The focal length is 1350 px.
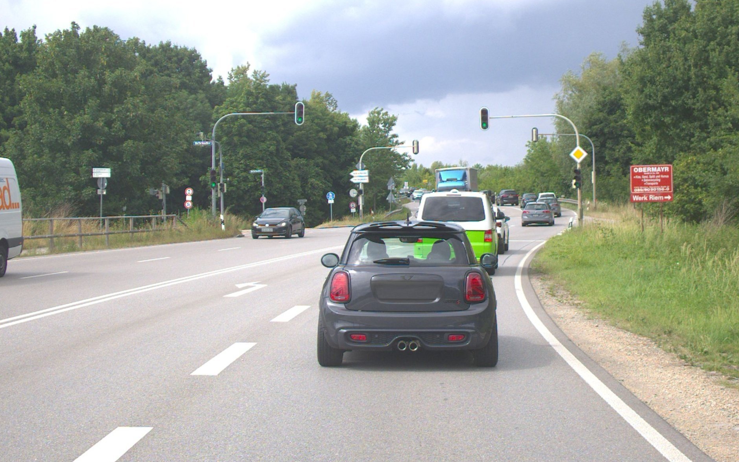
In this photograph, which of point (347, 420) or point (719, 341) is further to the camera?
point (719, 341)

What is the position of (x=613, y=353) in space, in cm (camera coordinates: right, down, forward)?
(268, 133, 1485)

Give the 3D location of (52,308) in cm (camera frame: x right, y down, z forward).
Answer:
(-476, 116, 2026)

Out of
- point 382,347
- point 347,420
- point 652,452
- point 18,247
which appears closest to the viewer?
point 652,452

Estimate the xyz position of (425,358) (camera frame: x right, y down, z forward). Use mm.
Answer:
(501, 1139, 12130)

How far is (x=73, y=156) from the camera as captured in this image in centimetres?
6338

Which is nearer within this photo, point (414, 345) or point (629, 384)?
point (629, 384)

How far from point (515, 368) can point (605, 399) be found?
2.23 metres

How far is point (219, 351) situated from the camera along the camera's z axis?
14485 mm

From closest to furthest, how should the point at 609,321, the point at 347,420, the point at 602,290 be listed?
1. the point at 347,420
2. the point at 609,321
3. the point at 602,290

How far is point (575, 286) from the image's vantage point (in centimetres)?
2676

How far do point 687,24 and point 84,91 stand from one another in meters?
28.0

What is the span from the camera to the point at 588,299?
76.2ft

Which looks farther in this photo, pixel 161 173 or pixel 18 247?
pixel 161 173

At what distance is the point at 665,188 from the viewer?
38.6 m

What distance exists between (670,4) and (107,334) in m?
45.2

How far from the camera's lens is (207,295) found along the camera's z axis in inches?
934

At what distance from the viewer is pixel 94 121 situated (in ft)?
205

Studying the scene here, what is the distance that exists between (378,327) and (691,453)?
4.15 m

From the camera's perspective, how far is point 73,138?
63889 mm

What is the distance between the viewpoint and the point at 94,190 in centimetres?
6307

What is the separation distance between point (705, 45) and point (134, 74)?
2651 centimetres

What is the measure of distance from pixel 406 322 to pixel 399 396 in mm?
1093
